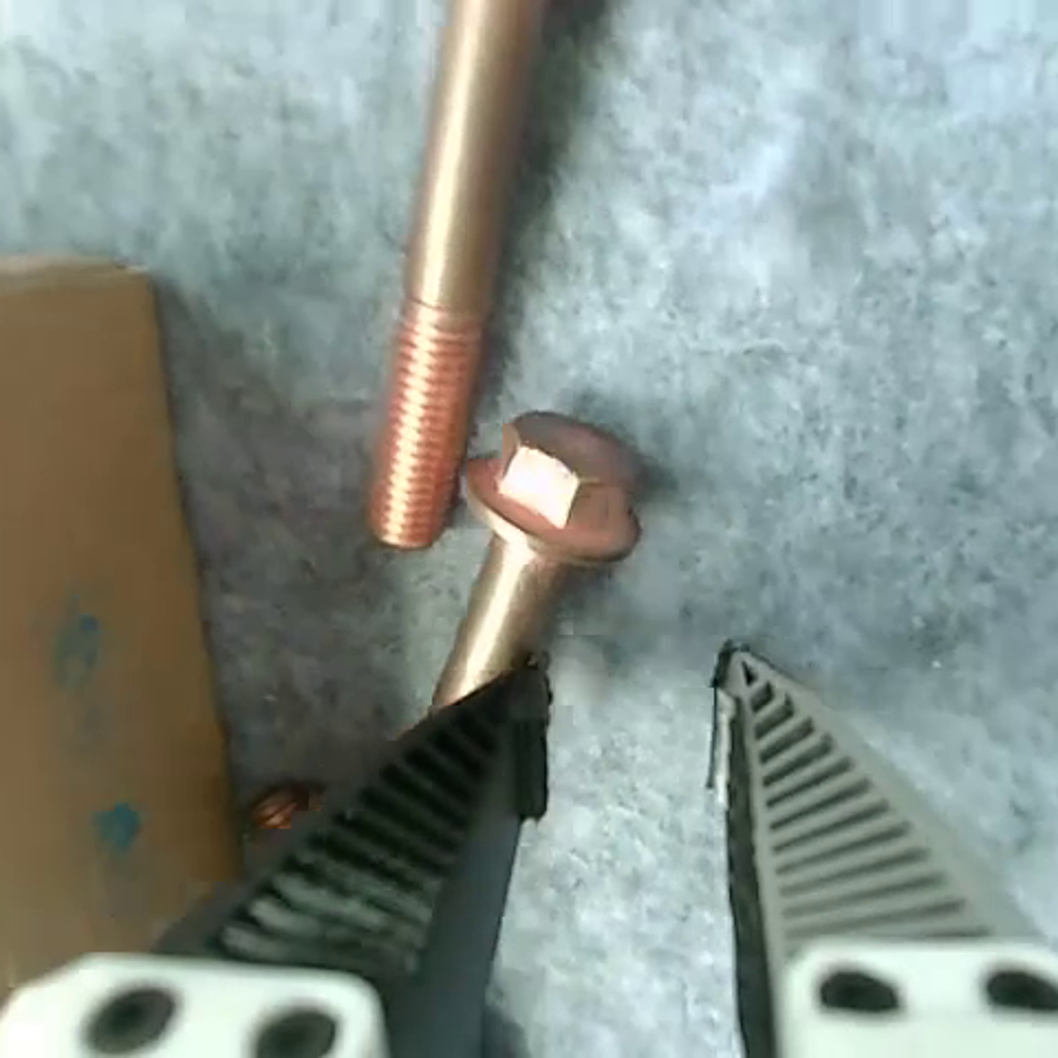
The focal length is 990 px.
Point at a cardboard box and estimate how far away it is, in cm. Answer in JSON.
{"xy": [67, 810], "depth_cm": 10.7}
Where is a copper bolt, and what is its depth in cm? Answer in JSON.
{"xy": [492, 34], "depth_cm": 9.4}
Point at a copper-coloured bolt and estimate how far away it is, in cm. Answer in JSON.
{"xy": [552, 497], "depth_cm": 10.7}
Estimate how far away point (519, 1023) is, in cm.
14.9
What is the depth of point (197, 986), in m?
0.07
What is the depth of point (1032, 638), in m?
0.12
